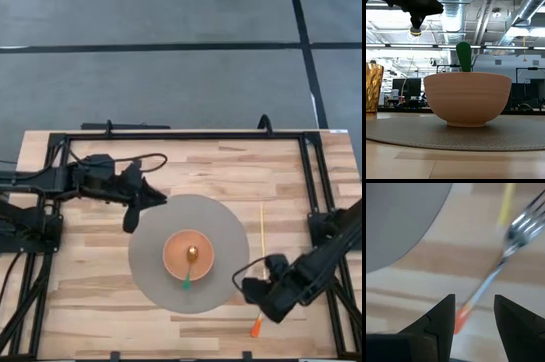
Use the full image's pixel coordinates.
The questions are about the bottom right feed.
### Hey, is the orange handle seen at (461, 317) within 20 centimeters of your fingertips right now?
yes

